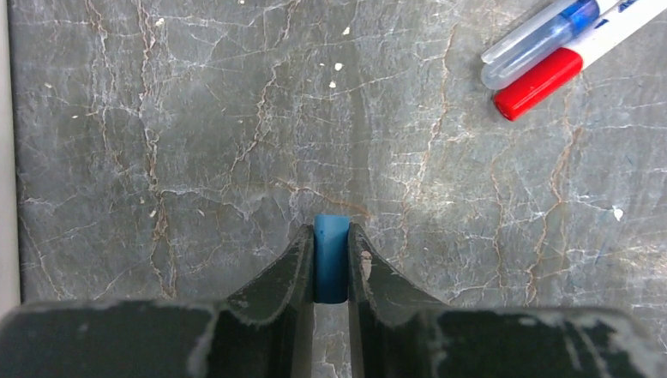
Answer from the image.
### Length of the straight line joining the point at [57, 238] and the point at [459, 66], in cm? Roughly is fine. Just the number.
19

### Length of the straight line joining the point at [391, 124] and the point at [249, 246], in cm? Roughly is fine. Just the number.
8

### Length of the straight line joining the point at [539, 171] and the point at [410, 243], in cm? Roughly is fine. Just the number.
6

### Distance of the point at [249, 246] from the lens, in cm? Roughly is fine. Just the number.
16

### Please report the distance between the lens and the point at [391, 124]. Answer in cm. Roughly is fine. Just the number.
15

### Along the viewing direction, how far away is the point at [410, 243], in cm? Roughly is fine. Just the number.
16

### In this picture, how far from the camera is the point at [57, 238], in cm? Roughly is fine. Just the number.
17

